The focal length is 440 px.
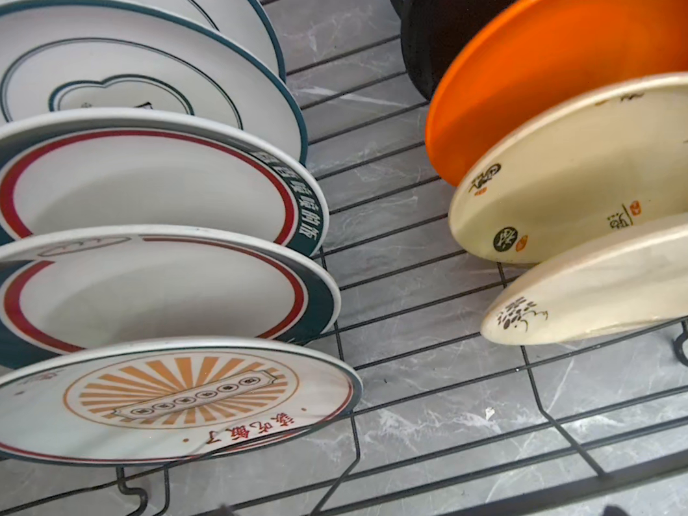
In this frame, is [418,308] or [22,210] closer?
[22,210]

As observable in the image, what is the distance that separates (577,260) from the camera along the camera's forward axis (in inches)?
6.33

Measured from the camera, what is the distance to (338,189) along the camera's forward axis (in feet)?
1.131

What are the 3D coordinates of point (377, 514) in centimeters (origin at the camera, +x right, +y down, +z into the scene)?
(2.4, 16.3, 28.8)

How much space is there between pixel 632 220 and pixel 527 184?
72 millimetres

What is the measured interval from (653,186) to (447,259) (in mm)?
139

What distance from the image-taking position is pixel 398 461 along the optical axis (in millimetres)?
290

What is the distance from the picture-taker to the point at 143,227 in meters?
0.192

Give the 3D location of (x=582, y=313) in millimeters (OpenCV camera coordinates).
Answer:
(118, 26, 198)

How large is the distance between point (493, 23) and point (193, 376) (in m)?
0.202

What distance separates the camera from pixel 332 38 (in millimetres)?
373

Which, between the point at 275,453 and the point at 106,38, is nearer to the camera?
the point at 106,38

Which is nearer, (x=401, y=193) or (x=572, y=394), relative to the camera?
(x=572, y=394)

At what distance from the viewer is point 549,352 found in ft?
0.898

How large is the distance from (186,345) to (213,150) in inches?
3.34

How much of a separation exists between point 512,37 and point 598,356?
0.195 m

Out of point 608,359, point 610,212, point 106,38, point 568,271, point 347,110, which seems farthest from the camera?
point 347,110

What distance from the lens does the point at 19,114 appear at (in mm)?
256

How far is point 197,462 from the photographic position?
0.332 metres

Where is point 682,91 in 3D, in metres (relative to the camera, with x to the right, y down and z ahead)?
(0.134, -0.062, 0.155)

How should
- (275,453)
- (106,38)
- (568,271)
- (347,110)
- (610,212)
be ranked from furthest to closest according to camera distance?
1. (347,110)
2. (275,453)
3. (106,38)
4. (610,212)
5. (568,271)

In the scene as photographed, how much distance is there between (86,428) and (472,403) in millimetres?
220

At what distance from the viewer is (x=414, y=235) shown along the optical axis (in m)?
0.319
